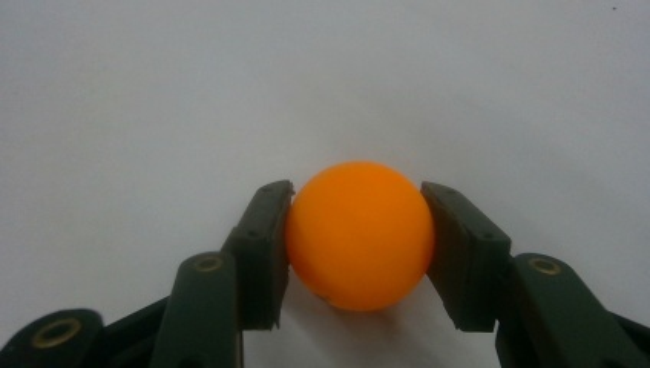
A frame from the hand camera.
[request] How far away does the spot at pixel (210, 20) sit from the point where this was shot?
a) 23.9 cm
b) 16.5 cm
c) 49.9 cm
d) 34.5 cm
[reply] b)
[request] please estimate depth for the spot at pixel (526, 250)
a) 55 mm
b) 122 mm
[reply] b)
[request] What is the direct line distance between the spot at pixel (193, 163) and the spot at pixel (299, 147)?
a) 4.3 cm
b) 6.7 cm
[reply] a)
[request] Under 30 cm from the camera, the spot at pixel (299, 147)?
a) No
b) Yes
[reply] b)
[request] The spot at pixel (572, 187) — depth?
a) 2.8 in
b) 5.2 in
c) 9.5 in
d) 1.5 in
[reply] b)
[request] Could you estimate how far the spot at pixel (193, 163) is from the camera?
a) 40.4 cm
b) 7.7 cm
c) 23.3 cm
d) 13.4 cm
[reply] d)
